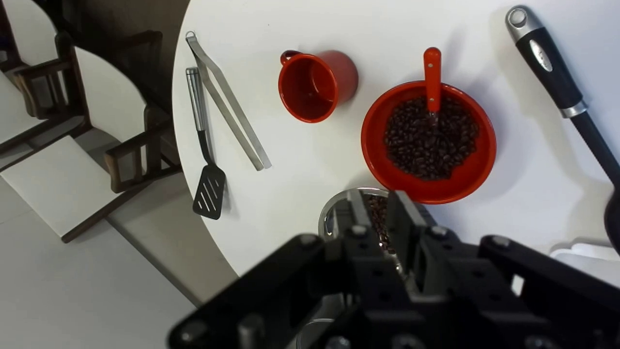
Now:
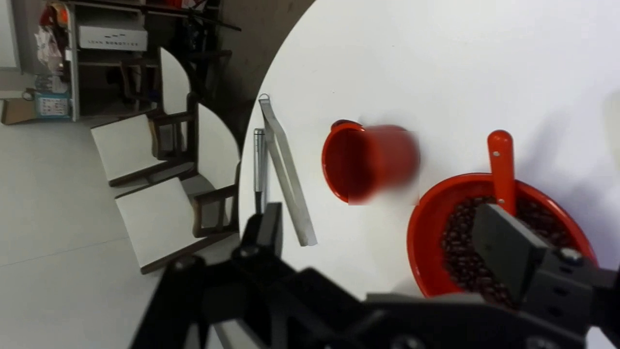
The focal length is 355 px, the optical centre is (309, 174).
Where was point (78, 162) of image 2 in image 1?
out of view
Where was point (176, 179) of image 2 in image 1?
[68, 138]
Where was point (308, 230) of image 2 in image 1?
[262, 155]
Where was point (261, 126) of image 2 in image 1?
[193, 65]
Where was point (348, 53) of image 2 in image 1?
out of view
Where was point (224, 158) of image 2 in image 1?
[124, 105]
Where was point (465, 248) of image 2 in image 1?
[402, 140]
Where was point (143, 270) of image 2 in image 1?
[64, 239]
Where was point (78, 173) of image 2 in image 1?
out of view
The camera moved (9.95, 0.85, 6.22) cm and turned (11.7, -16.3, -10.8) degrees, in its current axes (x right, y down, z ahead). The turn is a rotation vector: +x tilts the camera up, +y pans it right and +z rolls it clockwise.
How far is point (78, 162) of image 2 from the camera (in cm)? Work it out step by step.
Match in image 1: out of view, so can't triangulate
Depth: about 198.5 cm
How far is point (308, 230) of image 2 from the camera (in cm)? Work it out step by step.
Match in image 1: (262, 155)
Lens distortion: small
Without the rotation = (262, 155) rotated by (-11.7, 16.3, 10.8) degrees = (361, 229)
Shift in x = 361 - 308 = 53 px
Pixels from centre = 361 - 309 = 52 px
Depth = (focal length * move right - pixels from centre * move ahead) / shift = (355 * 9.95 - 52 * 6.22) / 53 = (3532.25 - 323.44) / 53 = 3208.81 / 53 = 60.5 cm
